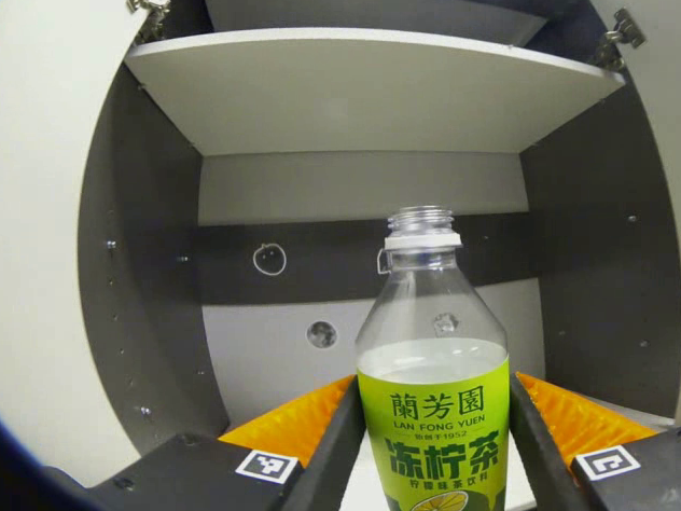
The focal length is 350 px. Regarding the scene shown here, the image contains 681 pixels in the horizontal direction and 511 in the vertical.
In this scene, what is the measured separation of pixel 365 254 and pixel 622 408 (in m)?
0.41

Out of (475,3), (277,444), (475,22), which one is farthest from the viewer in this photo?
(475,22)

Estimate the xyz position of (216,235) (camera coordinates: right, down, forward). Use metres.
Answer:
(-0.173, -0.026, 0.456)

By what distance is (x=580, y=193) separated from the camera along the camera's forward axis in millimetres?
351

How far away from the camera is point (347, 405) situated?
122 mm

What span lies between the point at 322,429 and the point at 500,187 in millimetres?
486

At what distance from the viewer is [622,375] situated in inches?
11.31

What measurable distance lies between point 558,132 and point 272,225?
0.42m

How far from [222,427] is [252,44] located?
0.50 m

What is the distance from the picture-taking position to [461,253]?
1.525ft

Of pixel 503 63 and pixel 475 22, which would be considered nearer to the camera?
pixel 503 63

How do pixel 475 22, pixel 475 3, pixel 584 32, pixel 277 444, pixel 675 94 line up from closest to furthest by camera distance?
1. pixel 277 444
2. pixel 675 94
3. pixel 584 32
4. pixel 475 3
5. pixel 475 22

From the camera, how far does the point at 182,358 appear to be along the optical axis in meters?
0.36

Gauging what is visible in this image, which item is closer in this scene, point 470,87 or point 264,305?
point 470,87

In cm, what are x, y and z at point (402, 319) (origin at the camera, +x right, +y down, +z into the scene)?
(2.1, 2.6, 11.8)

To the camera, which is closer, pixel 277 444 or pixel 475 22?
pixel 277 444

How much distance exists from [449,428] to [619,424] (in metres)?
0.06

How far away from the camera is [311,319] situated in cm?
44.9

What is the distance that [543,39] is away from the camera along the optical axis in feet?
1.13

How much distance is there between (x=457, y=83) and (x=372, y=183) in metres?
0.21

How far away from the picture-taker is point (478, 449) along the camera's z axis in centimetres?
10.3

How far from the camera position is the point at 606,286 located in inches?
12.55

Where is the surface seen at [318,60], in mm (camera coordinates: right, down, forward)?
(-30, -189, 259)
